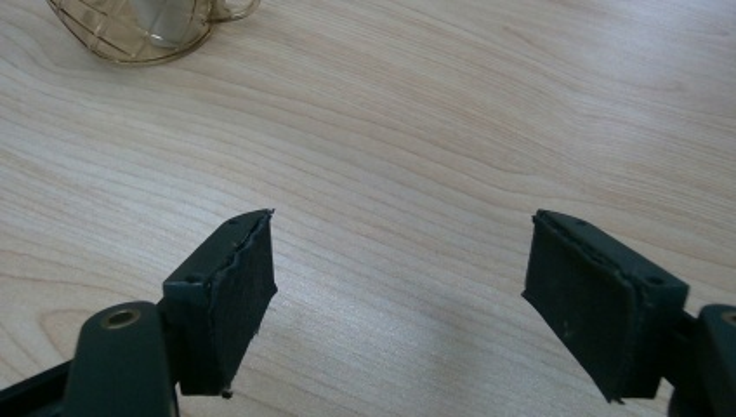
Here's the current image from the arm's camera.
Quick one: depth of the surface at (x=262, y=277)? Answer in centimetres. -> 9.1 centimetres.
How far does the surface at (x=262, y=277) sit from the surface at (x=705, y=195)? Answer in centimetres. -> 19.0 centimetres.
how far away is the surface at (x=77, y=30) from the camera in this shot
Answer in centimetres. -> 16.9 centimetres.
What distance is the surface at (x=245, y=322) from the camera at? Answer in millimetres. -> 79 millimetres.
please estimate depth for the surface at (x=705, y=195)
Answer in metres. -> 0.165 metres.
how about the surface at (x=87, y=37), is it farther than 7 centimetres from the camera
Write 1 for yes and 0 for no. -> 1
